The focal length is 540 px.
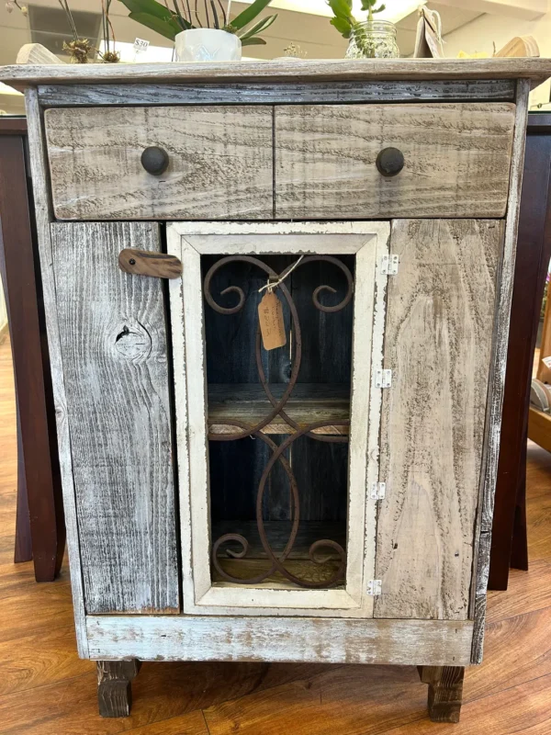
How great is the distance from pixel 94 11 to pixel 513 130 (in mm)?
4171

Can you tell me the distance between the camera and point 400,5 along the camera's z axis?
391 centimetres

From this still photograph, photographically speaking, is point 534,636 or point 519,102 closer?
point 519,102

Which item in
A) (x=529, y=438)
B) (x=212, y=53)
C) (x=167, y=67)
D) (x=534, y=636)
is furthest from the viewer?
(x=529, y=438)

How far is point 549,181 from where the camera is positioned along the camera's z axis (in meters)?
1.14

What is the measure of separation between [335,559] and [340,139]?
0.74m

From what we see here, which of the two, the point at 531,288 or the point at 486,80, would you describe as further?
the point at 531,288

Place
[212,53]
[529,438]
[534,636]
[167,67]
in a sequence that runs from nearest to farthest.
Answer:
[167,67] → [212,53] → [534,636] → [529,438]

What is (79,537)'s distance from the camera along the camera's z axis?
0.93 meters

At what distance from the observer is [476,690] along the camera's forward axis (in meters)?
1.06

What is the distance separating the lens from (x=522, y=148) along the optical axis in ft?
2.57

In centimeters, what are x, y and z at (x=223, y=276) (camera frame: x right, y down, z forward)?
(-11, -19, 115)

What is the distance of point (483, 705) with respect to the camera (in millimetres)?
1021

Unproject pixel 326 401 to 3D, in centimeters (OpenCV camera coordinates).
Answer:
(10, 6, 102)

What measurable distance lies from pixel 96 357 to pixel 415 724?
86cm

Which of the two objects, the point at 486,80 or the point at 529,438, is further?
the point at 529,438

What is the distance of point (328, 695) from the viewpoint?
1.04m

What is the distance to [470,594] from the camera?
928mm

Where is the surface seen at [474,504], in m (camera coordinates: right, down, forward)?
(0.33, 0.23, 0.89)

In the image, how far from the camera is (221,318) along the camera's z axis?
1185mm

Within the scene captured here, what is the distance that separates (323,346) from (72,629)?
85 centimetres

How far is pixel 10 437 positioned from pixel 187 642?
5.17ft

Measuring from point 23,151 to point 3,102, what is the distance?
6.17 metres
